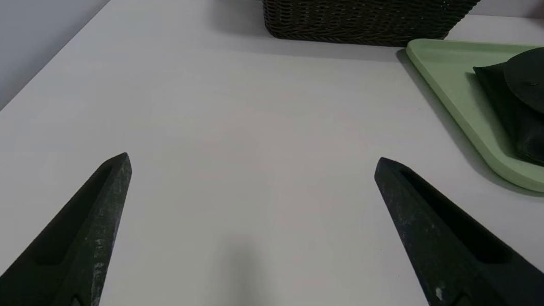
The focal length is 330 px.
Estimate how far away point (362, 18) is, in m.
0.405
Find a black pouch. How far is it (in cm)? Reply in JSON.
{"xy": [518, 81], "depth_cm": 30.8}
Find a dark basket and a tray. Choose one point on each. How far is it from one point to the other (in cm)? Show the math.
Dark basket: pixel (379, 16), depth ≈ 40.3 cm
Tray: pixel (445, 58), depth ≈ 41.1 cm
Offset in the image plane ≈ 10.0 cm
Depth offset = 41.1 - 40.3 = 0.8 cm
Straight-line distance = sqrt(offset in the image plane^2 + depth offset^2) = sqrt(10.0^2 + 0.8^2) = 10.0 cm
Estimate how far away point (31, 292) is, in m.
0.067
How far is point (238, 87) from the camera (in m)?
0.345
